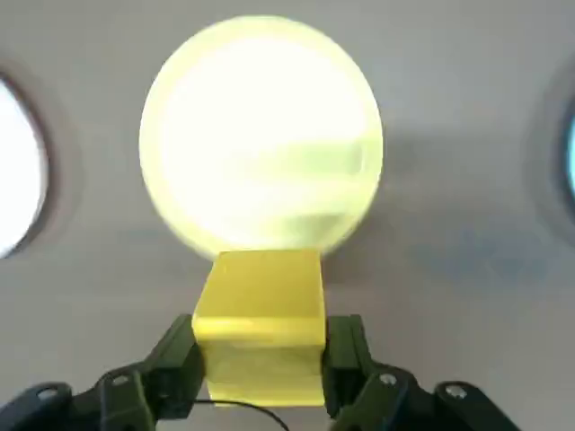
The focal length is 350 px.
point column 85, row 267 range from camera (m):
0.32
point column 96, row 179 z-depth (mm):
297
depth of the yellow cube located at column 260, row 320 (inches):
5
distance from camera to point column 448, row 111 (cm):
26
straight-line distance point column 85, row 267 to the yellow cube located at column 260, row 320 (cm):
27
